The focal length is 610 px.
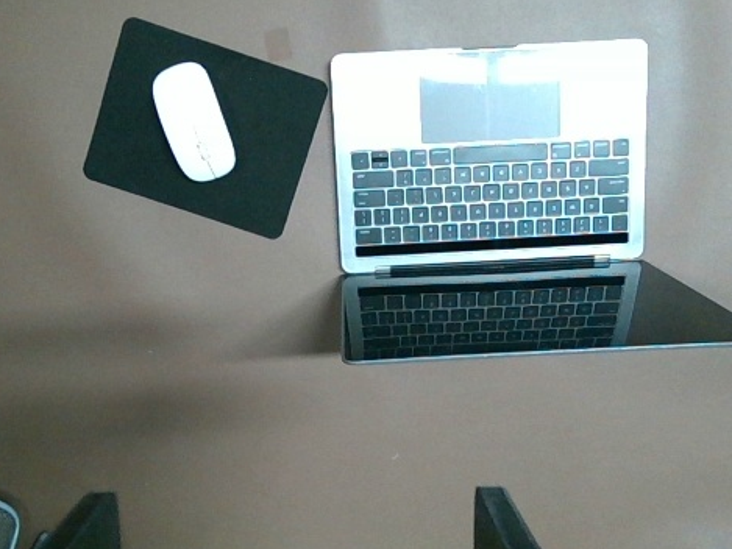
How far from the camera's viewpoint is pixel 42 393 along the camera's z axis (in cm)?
61.9

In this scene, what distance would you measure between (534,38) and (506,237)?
0.193 m

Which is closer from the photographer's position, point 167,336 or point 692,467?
point 167,336

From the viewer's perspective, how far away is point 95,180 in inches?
23.14

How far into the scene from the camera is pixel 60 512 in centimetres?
64.0

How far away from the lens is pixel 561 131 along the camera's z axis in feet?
1.949

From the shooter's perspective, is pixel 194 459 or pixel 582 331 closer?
pixel 582 331

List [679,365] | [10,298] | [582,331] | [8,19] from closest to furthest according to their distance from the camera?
[582,331], [8,19], [10,298], [679,365]

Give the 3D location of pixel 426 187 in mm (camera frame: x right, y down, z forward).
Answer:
(59, -85, 597)

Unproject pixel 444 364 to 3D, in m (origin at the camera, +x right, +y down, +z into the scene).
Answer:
(0.080, 0.093, 0.631)

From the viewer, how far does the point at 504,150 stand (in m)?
0.594

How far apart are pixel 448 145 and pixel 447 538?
1.377 ft

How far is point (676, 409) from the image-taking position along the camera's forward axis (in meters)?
0.649

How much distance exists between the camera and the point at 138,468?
0.636m

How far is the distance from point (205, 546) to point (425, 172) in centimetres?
46.6

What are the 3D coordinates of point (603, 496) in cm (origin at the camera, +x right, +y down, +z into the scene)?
(25.5, 24.0, 66.1)

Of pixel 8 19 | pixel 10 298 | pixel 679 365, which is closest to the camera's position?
pixel 8 19

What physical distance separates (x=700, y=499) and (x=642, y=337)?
0.352m

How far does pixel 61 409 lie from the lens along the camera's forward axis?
2.042 feet

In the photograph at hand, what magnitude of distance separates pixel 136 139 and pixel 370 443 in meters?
0.392

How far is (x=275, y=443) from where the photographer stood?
0.638 metres

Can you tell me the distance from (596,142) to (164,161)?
1.389 feet
